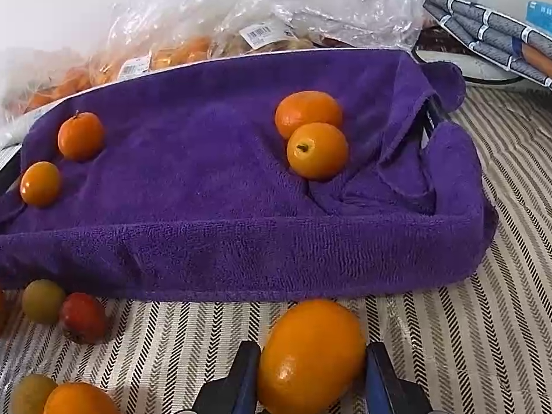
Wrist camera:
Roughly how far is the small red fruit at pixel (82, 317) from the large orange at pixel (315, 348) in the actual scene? Approximately 10.3 centimeters
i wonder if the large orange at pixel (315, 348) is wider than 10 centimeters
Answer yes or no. No
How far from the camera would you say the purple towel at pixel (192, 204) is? Approximately 18.7 centimeters
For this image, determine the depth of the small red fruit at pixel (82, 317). Approximately 13.0 centimeters
